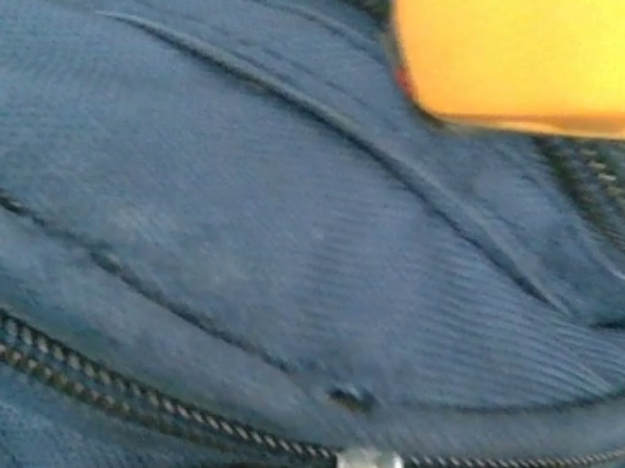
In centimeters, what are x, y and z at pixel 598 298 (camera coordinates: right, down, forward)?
(3.7, 0.8, 8.5)

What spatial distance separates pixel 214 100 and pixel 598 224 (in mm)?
49

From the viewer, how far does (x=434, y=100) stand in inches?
2.73

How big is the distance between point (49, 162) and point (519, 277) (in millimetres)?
55

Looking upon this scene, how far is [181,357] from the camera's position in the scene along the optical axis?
7.0 cm

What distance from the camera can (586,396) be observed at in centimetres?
8.2

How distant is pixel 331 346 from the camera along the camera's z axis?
74 mm

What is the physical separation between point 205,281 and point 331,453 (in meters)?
0.024

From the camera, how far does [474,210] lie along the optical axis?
0.079m

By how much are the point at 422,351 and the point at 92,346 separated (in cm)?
3.6

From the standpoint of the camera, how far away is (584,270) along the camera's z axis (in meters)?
0.084

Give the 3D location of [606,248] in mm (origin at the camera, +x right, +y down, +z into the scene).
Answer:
(37, 2, 84)

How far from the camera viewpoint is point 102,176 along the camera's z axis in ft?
0.227

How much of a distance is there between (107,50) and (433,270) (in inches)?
1.71

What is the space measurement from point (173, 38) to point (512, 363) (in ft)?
0.176

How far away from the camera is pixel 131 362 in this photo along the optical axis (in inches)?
2.73

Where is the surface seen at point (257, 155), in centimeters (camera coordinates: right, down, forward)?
(-0.6, -0.8, 7.4)

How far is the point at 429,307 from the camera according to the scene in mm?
77
